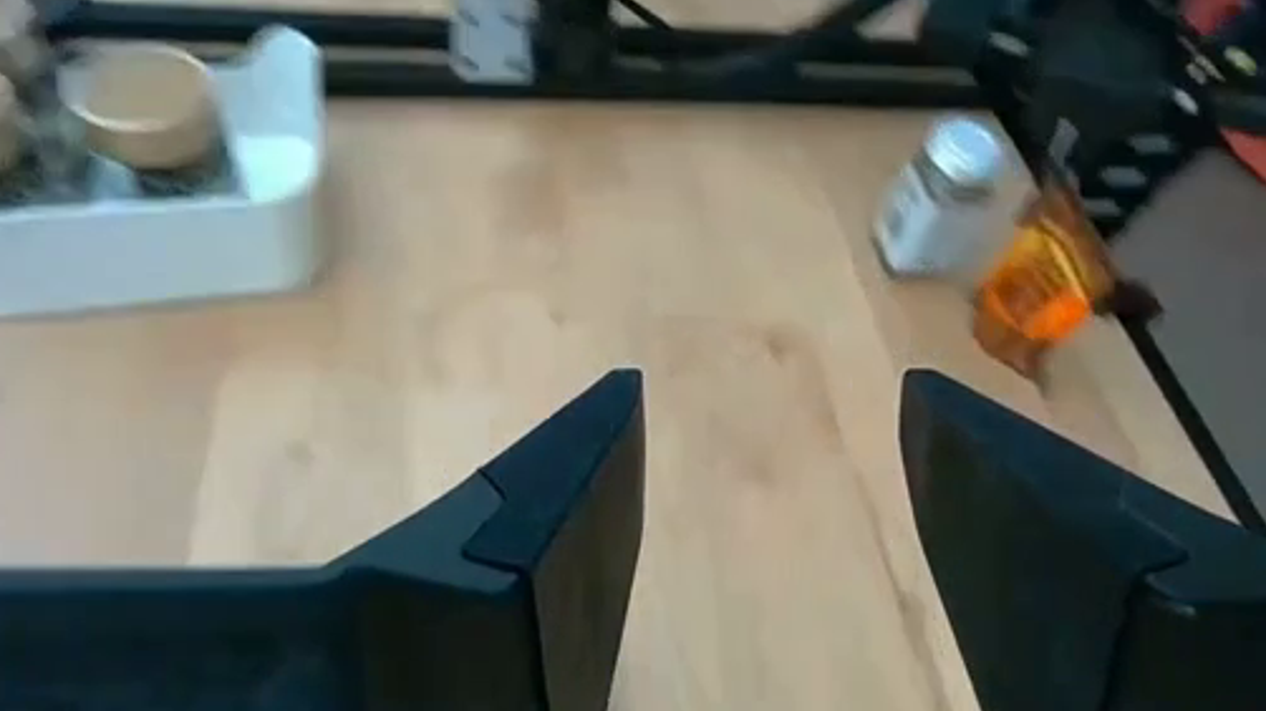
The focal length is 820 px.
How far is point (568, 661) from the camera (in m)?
0.069
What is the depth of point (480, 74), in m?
0.574
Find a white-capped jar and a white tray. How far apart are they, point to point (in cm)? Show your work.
White-capped jar: pixel (934, 218), depth ≈ 50.6 cm
White tray: pixel (44, 258), depth ≈ 38.5 cm
Difference in the image plane ≈ 45.9 cm
Depth difference = 50.6 - 38.5 = 12.1 cm
Straight-line distance = sqrt(difference in the image plane^2 + depth difference^2) = sqrt(45.9^2 + 12.1^2) = 47.5 cm
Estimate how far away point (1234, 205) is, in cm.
203.9
